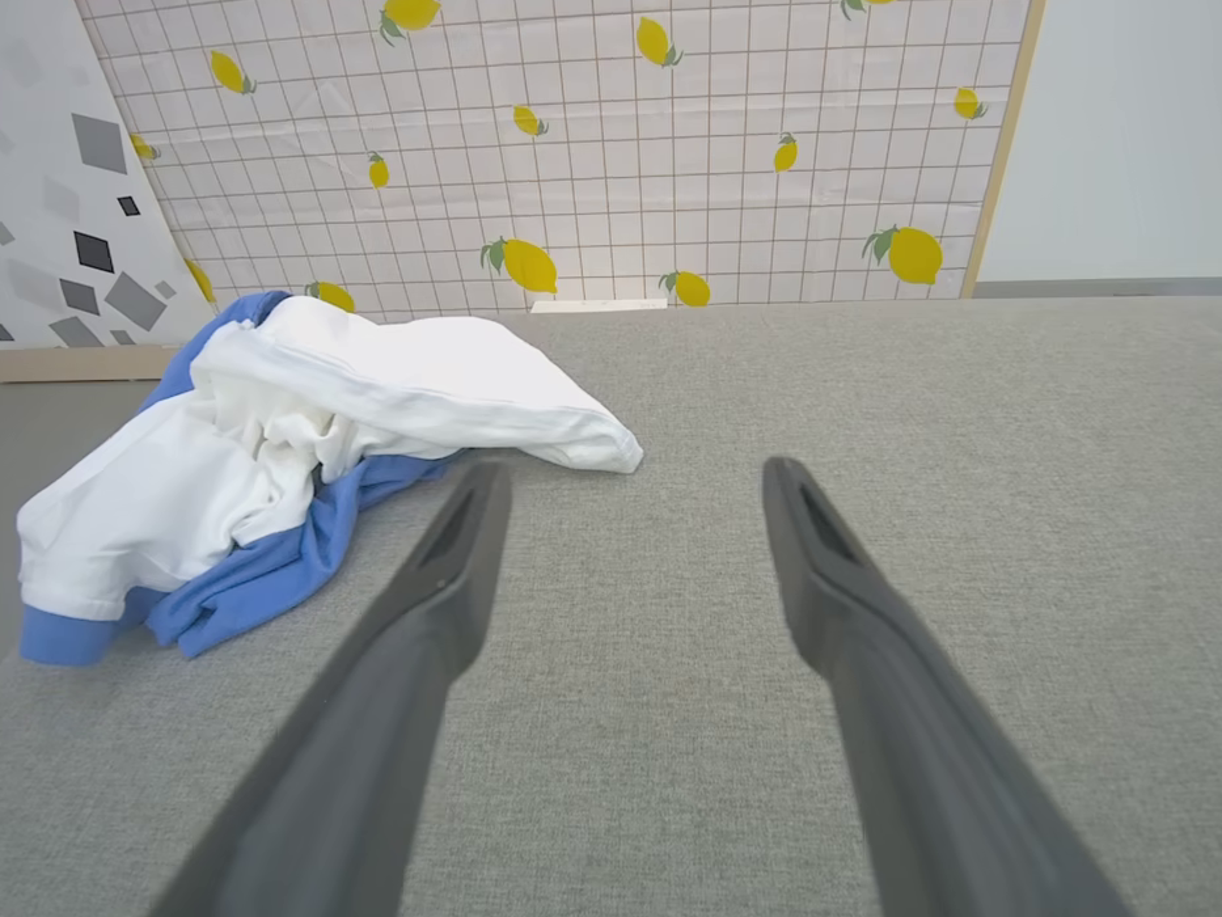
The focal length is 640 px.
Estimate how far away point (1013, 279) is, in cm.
114.7
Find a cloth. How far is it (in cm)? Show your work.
Pixel: (318, 389)
Edge pixels: (23, 559), (529, 346)
Apparent size = √((529 - 23)² + (559 - 346)²) = 549 px
True size ≈ 25.5 cm
Distance = focal length · true size / apparent size = 640 · 25.5 / 549 = 29.7 cm
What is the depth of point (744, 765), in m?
0.219
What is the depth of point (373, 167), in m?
0.933
